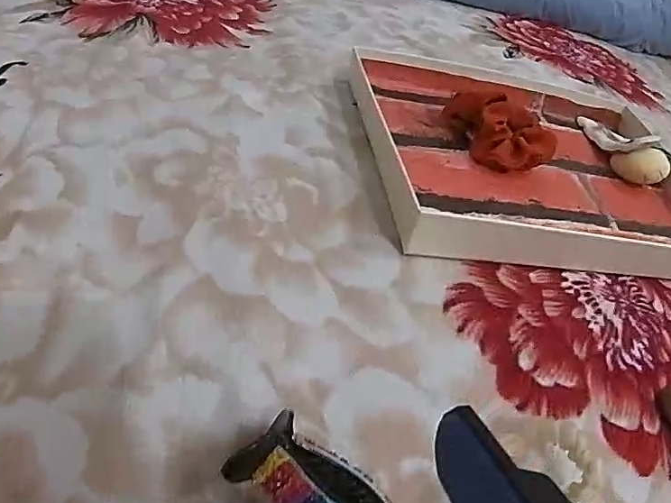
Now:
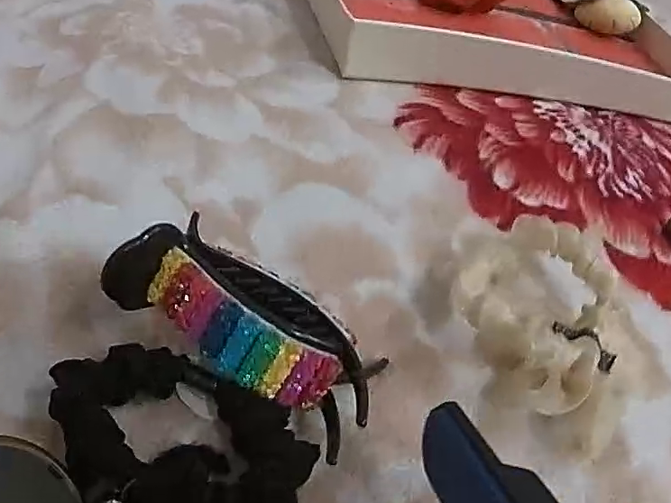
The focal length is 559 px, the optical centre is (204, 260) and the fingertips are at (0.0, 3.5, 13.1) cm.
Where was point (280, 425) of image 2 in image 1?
out of view
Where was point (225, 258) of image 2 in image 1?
[311, 452]
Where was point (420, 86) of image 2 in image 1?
[467, 263]
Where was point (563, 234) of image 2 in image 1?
[565, 421]
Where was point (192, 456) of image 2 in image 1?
out of view
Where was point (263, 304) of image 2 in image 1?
[338, 492]
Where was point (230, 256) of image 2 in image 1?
[315, 449]
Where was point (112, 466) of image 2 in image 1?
out of view
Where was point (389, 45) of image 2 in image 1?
[447, 232]
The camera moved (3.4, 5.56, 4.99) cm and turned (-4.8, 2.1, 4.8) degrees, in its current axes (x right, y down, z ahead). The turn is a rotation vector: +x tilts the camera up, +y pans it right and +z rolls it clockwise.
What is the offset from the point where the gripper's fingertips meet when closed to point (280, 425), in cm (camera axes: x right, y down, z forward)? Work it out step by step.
Match in image 1: out of view, so can't triangulate
Depth ≈ 14.3 cm
Right of the camera ≈ 2.0 cm
Down from the camera ≈ 4.4 cm
From the fingertips = (right, down, depth) − fingertips = (2.0, 4.4, 14.3) − (0.0, 3.5, 13.1) = (2.0, 0.9, 1.2) cm
Is that point where the fingertips would close? maybe
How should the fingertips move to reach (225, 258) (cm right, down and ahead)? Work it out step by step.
Match in image 1: (311, 452)
Lens distortion: too large to triangulate
Depth ≈ 16.5 cm
Right of the camera = (x − centre x) × depth / focal length = (225 − 204) × 16.5 / 559 = 0.6 cm
Down from the camera = (y − centre y) × depth / focal length = (258 − 260) × 16.5 / 559 = -0.1 cm
From the fingertips = (right, down, depth) − fingertips = (0.6, -0.1, 16.5) − (0.0, 3.5, 13.1) = (0.6, -3.6, 3.4) cm
Is that point where the fingertips would close? no
